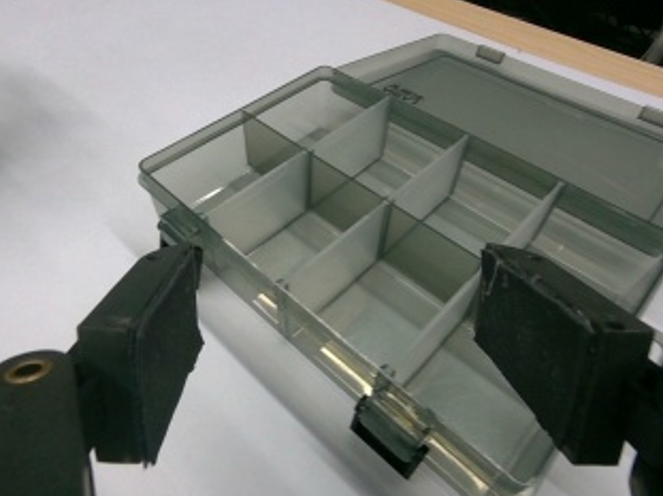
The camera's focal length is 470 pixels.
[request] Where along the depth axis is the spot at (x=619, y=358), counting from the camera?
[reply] approx. 6.9cm
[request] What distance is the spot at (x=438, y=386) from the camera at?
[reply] approx. 19.0cm
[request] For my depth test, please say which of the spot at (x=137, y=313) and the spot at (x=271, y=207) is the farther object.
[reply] the spot at (x=271, y=207)
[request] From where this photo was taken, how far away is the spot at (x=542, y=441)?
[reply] approx. 14.9cm
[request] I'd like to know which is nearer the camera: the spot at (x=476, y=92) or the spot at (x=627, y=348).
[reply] the spot at (x=627, y=348)
